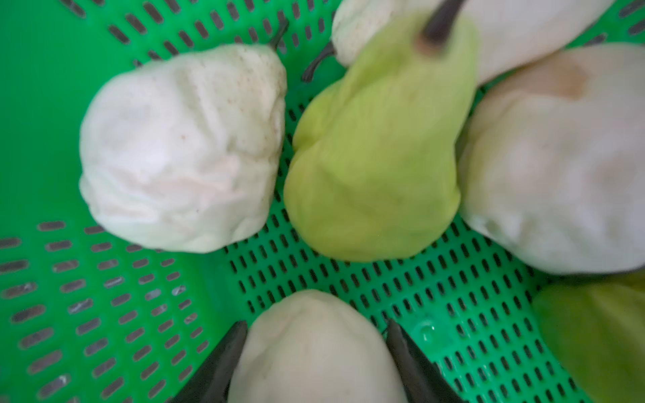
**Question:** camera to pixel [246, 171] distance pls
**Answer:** I'd say 2.9 in.

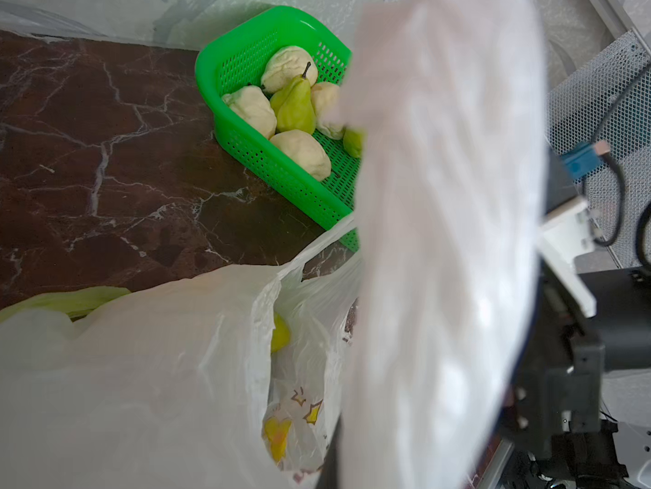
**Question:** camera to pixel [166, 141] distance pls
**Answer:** I'd say 15.8 in.

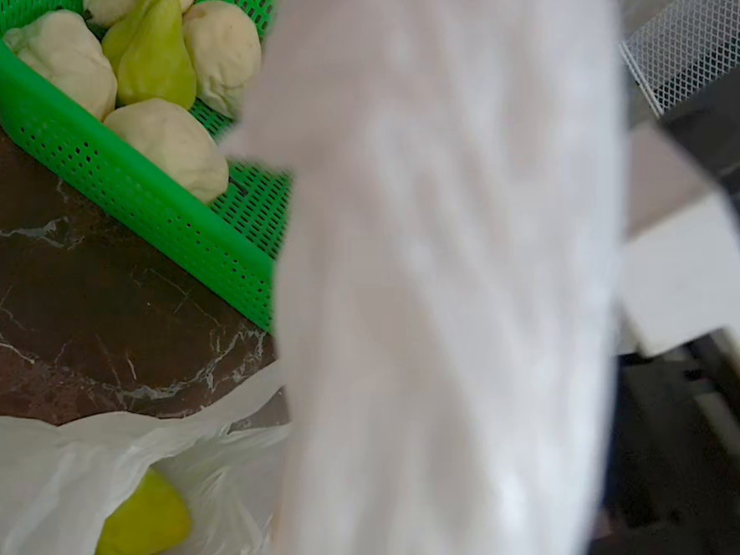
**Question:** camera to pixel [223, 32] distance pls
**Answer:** I'd say 17.8 in.

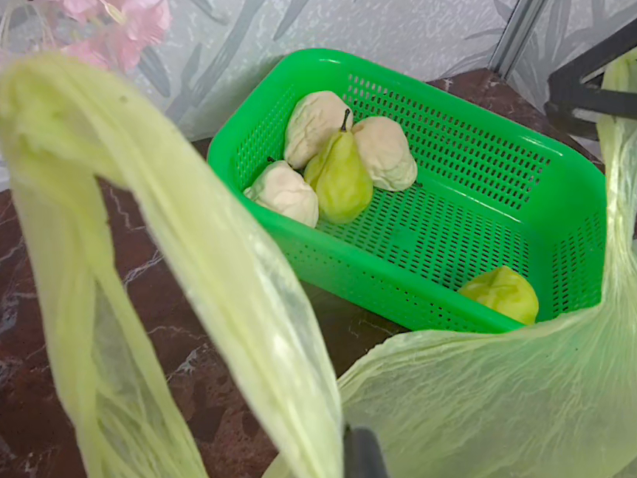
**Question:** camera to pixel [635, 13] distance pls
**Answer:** I'd say 26.3 in.

